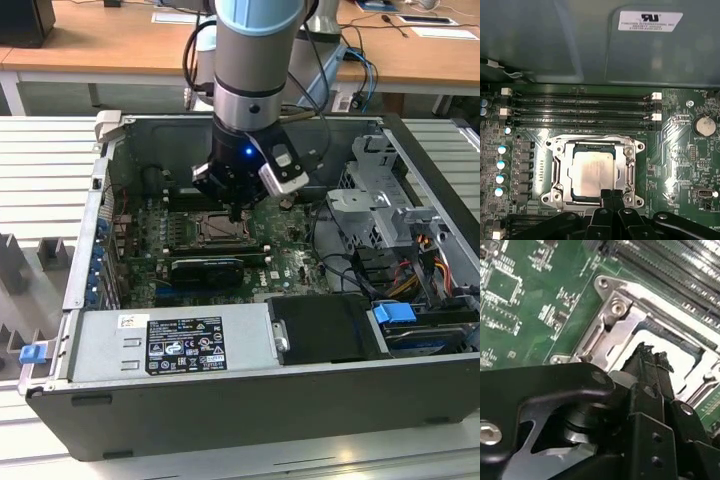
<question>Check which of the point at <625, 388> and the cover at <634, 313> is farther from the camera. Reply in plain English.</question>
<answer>In this photo, of the point at <625, 388> and the cover at <634, 313>, the more distant one is the cover at <634, 313>.</answer>
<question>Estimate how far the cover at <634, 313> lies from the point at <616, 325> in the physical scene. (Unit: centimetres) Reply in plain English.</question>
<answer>A string stretched from the point at <616, 325> to the cover at <634, 313> would measure 1.1 cm.</answer>
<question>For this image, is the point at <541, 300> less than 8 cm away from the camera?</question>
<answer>no</answer>
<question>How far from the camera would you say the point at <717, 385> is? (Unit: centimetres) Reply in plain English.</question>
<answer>By my estimate, the point at <717, 385> is 19.8 cm from the camera.</answer>
